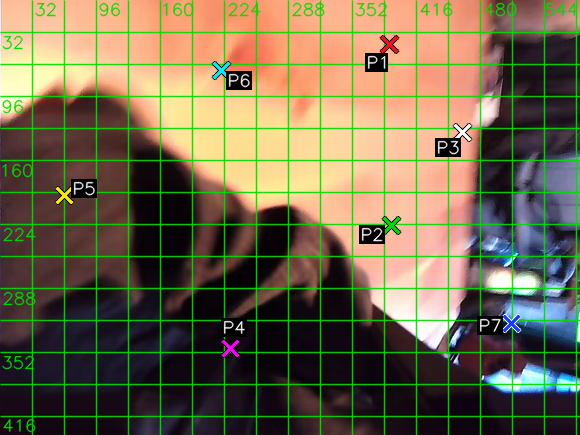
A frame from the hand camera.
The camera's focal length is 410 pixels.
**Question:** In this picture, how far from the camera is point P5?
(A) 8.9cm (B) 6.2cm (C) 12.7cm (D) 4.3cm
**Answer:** (C) 12.7cm

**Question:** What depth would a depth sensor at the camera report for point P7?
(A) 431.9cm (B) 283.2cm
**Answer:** (B) 283.2cm

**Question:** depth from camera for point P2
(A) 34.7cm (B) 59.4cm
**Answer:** (A) 34.7cm

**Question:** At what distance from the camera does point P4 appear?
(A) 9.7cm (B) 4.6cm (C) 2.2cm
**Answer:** (A) 9.7cm

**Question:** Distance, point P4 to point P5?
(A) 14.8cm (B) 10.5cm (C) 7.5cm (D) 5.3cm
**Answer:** (C) 7.5cm

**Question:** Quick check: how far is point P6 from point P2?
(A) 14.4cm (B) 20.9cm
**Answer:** (B) 20.9cm

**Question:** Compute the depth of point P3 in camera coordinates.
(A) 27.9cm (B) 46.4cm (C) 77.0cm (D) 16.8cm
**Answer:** (B) 46.4cm

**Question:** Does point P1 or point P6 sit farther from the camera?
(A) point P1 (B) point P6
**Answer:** (A) point P1

